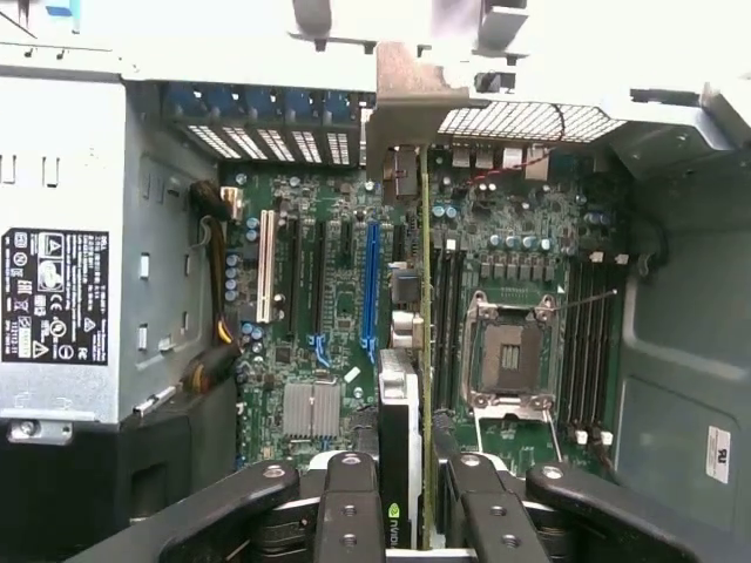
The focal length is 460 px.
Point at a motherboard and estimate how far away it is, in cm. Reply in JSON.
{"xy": [335, 293], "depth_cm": 36.8}
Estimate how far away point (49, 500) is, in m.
0.222
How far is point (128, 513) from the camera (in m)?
0.231
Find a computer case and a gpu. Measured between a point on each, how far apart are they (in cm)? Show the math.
Computer case: pixel (528, 121), depth ≈ 29.2 cm
Gpu: pixel (399, 411), depth ≈ 12.6 cm
Gap across the image ≈ 16.7 cm
Depth gap = 29.2 - 12.6 = 16.6 cm
Total distance = sqrt(gap across the image^2 + depth gap^2) = sqrt(16.7^2 + 16.6^2) = 23.5 cm
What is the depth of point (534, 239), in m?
0.370
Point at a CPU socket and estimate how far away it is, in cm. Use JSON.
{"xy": [511, 352], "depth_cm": 37.4}
